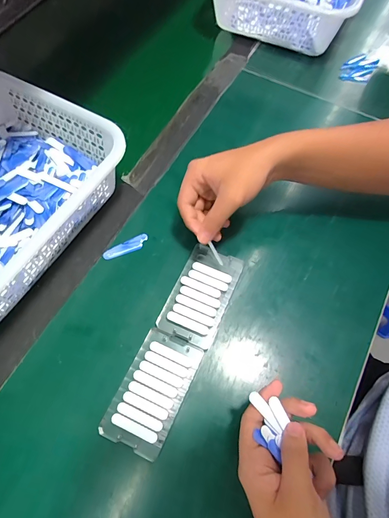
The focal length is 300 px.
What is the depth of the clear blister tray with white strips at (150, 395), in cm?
33.0
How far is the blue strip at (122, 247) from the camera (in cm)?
39.8
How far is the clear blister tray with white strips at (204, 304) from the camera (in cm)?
37.2
